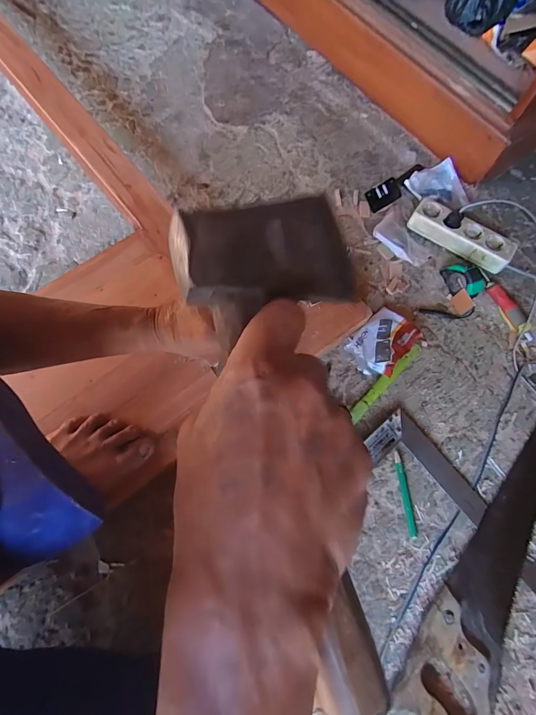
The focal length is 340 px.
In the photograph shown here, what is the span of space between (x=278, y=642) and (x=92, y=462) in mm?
380

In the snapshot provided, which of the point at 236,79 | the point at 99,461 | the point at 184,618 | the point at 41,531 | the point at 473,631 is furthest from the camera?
the point at 236,79

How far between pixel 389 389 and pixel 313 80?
790 mm

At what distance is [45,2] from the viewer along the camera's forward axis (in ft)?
2.91

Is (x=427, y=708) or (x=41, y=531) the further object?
(x=427, y=708)

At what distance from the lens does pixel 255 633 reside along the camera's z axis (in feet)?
0.39

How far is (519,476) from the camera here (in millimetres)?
557

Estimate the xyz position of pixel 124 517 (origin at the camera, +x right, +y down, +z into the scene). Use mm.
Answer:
(-221, 247, 528)

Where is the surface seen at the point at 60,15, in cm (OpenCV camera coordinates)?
(-53.8, -88.6, 88.6)

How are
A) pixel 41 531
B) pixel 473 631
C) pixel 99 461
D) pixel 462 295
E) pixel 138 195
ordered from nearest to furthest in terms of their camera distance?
pixel 41 531
pixel 99 461
pixel 473 631
pixel 138 195
pixel 462 295

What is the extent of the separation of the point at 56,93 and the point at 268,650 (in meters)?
0.90

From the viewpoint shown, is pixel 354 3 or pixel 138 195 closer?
pixel 138 195

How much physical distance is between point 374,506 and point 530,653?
28.5cm

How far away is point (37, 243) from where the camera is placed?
67.2 cm

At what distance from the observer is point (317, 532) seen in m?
0.14

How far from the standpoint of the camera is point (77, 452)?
1.406ft

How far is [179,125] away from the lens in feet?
2.54

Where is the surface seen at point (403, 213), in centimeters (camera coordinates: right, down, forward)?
(27.7, -29.5, 70.0)

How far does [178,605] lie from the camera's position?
12.2 centimetres

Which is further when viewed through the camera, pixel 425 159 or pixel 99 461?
pixel 425 159

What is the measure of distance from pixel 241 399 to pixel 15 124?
994mm

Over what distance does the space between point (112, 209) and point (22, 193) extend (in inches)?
7.58

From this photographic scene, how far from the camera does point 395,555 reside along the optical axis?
0.52 m
